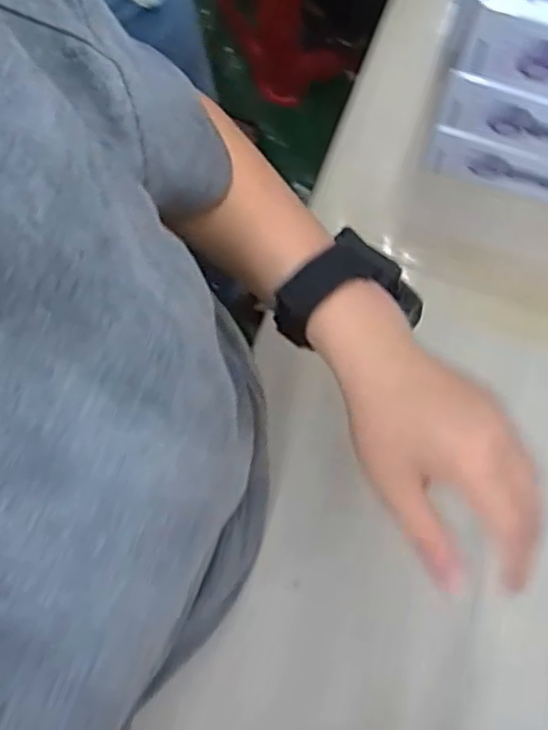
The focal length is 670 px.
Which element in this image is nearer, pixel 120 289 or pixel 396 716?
pixel 120 289

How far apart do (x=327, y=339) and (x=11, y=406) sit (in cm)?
16.0

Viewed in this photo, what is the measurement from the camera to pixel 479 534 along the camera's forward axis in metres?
0.309

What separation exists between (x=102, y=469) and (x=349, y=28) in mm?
1268

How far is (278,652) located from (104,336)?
0.360 m

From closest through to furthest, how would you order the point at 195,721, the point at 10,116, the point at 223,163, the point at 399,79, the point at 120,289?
the point at 10,116, the point at 120,289, the point at 223,163, the point at 195,721, the point at 399,79

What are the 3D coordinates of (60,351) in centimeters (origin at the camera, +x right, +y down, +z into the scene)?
(-5.6, -0.7, 20.4)

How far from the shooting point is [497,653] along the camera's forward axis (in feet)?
1.667

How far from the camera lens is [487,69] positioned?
39.5cm

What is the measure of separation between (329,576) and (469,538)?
22.6 cm

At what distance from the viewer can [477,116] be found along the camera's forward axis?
0.454 meters

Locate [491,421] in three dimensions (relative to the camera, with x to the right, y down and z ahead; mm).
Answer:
(102, 24, 312)

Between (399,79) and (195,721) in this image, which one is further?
(399,79)

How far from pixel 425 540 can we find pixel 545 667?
254 mm

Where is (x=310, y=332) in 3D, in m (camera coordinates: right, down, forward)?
(0.020, -0.018, 0.334)

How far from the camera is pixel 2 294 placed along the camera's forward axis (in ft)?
0.634

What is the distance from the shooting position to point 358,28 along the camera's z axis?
123.7 cm

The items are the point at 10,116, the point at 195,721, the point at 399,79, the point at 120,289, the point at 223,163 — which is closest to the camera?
the point at 10,116

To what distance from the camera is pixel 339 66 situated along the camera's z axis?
51.87 inches

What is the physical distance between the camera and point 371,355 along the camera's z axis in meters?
0.325

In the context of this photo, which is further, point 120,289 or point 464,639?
point 464,639

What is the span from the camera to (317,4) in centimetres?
122.6

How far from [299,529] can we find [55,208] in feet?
1.209
